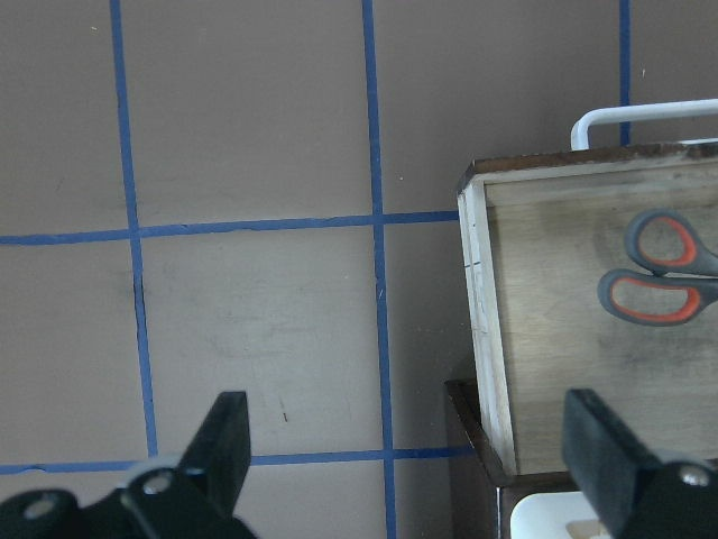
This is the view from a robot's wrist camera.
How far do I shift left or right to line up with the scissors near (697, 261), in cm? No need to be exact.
right by 23 centimeters
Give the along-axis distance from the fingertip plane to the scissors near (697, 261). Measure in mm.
250 millimeters
